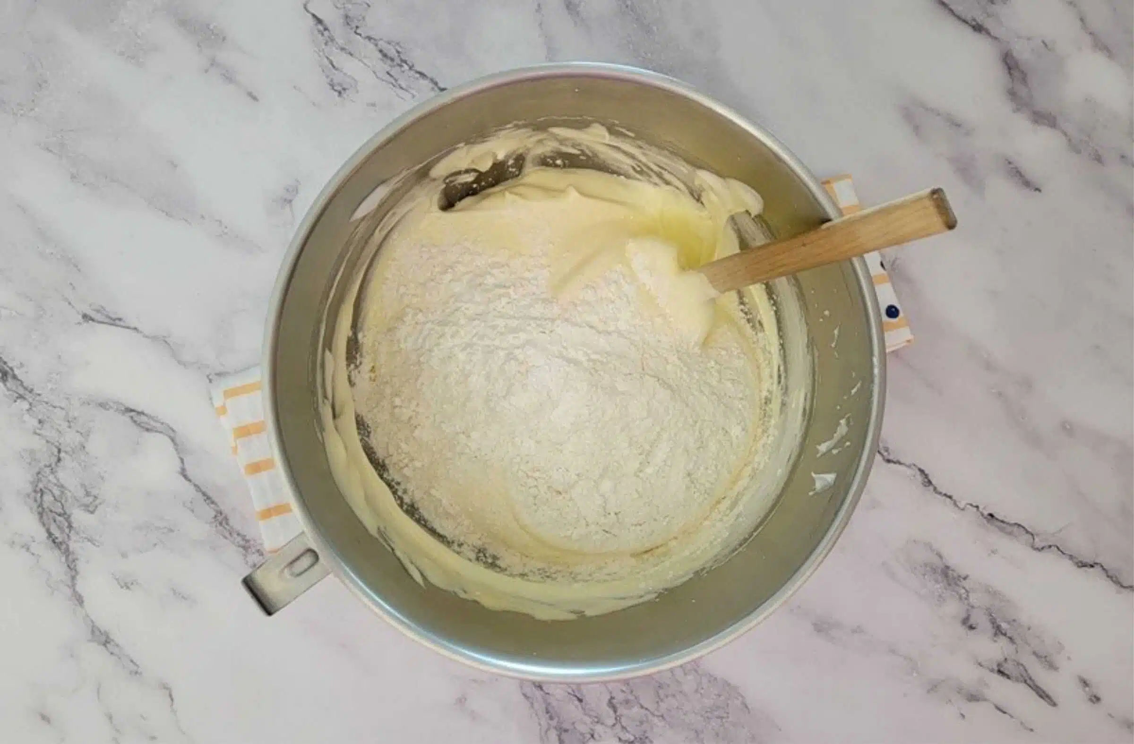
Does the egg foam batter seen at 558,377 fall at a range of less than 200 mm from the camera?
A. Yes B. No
B
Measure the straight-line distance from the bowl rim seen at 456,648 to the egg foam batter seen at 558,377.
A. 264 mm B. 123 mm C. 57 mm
B
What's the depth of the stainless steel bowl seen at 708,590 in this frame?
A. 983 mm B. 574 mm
B
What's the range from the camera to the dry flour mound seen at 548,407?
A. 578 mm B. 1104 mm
A
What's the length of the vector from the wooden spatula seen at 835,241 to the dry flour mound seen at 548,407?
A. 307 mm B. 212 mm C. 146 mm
C
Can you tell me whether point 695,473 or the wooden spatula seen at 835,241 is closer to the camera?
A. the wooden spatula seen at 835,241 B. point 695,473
A
